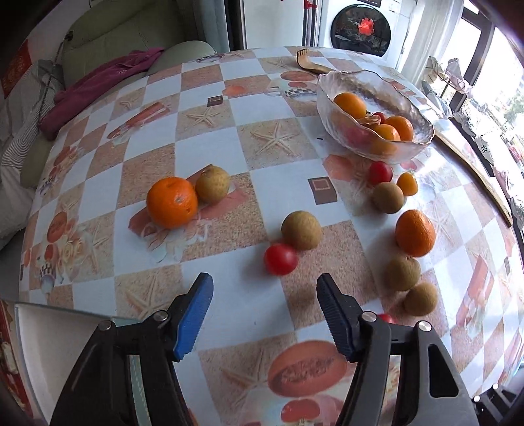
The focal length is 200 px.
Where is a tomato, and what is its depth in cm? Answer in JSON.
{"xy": [281, 258], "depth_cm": 11.7}
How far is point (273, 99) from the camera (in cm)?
21.1
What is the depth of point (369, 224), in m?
0.144
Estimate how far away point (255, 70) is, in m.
0.249
